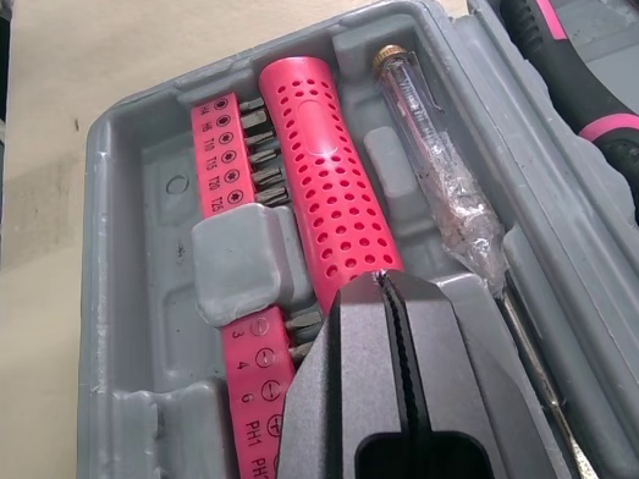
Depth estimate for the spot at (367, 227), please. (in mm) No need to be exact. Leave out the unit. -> 115
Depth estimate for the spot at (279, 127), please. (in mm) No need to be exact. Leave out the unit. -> 141
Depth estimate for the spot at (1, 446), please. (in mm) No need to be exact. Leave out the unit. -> 138
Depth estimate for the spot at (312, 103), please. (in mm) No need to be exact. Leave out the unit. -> 139
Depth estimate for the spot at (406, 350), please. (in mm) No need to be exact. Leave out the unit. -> 70
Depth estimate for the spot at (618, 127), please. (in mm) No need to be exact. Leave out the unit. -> 110
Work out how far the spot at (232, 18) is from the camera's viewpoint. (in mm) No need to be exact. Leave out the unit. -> 203
